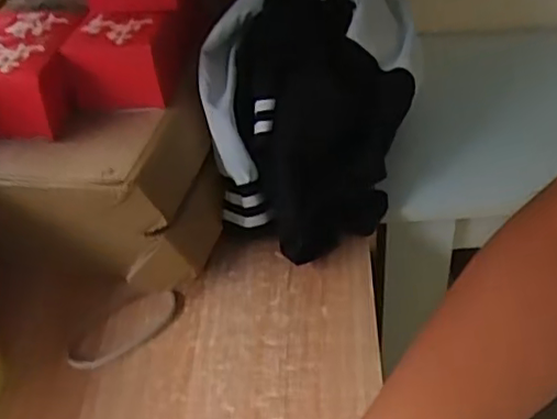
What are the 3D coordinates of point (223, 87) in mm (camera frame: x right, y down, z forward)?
(-53, -118, 644)

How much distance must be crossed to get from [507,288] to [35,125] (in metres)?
0.441

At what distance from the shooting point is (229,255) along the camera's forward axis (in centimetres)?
66.5

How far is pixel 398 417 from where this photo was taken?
35.0 centimetres

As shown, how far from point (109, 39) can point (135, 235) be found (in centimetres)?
17.8

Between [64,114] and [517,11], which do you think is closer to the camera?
[64,114]

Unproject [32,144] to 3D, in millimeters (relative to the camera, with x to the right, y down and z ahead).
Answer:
(-214, -57, 597)

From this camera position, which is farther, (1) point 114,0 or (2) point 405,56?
(2) point 405,56

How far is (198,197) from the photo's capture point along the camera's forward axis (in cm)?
66.5

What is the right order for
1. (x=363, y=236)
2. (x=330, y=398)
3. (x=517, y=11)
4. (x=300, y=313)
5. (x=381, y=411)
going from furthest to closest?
1. (x=517, y=11)
2. (x=363, y=236)
3. (x=300, y=313)
4. (x=330, y=398)
5. (x=381, y=411)

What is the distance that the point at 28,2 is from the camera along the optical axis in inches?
26.84

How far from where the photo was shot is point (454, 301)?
0.343m

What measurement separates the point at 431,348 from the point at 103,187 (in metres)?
0.324

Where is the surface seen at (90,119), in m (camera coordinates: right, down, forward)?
(-0.183, -0.088, 0.664)

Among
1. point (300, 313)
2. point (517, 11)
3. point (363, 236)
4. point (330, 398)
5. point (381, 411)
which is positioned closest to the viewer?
point (381, 411)

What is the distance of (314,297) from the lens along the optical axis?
0.620 metres

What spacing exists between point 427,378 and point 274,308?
283 mm

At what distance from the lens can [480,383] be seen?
1.119ft

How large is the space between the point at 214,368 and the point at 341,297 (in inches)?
5.24

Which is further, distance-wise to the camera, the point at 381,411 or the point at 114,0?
the point at 114,0

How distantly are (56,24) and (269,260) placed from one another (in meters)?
0.297

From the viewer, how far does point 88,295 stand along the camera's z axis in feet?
2.176

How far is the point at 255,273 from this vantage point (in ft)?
2.127
